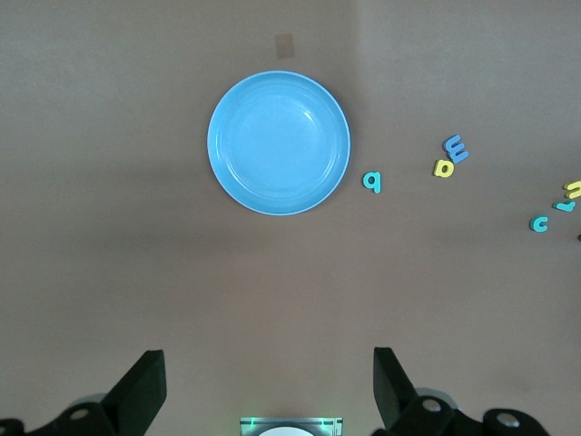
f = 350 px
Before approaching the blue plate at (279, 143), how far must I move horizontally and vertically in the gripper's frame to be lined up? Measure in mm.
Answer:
Left: 11 millimeters, up: 145 millimeters
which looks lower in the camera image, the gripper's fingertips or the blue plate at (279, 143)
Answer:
The gripper's fingertips
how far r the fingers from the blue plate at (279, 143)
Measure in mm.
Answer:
Approximately 383 millimeters
